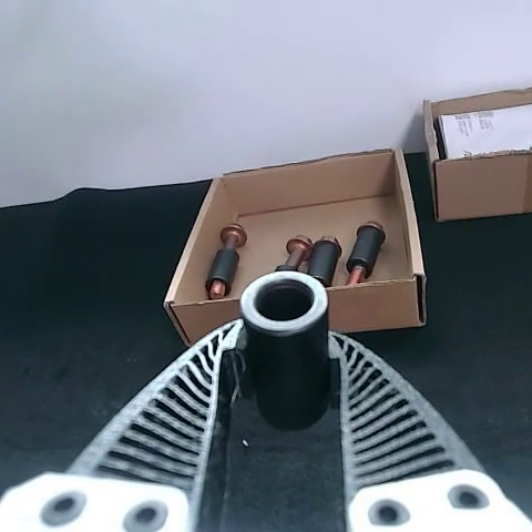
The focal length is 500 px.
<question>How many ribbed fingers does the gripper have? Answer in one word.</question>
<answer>Two</answer>
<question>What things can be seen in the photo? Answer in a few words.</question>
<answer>Gripper fingers, black tube, cardboard boxes, copper-coloured parts, dark cloth, pale wall</answer>
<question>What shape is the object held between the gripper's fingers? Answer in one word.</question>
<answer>Cylindrical</answer>
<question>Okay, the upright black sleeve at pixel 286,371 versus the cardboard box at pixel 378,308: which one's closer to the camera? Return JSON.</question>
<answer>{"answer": "upright black sleeve"}</answer>
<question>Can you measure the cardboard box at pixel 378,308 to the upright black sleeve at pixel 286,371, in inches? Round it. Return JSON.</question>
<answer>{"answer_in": 7}</answer>
